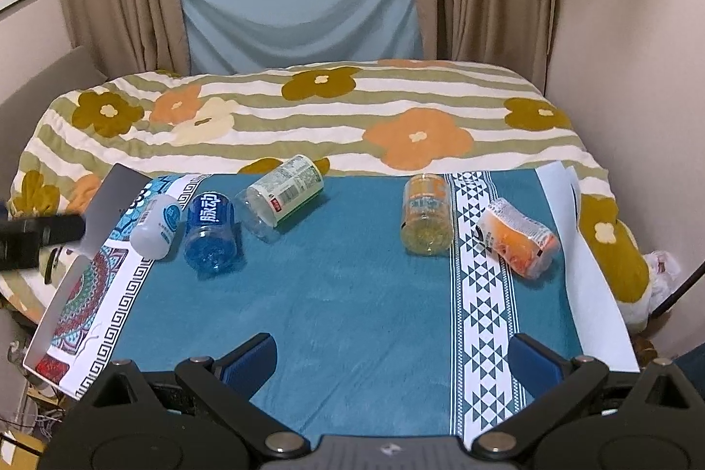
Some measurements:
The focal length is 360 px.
Say the cloth at (129, 32) is blown leftward. Does it drift toward the edge or the middle of the image? Answer: The edge
If the camera were pointing due north, would the yellow bottle at (426, 223) be west or east of the white bottle at (154, 232)? Answer: East
Moving the center of a region of interest from the yellow bottle at (426, 223) over to the white bottle at (154, 232), is the horizontal move to the right or left? Answer: Left
Which way should the wrist camera pan, left or right, to push the cloth at (129, 32) out of the image soonest? Answer: Right
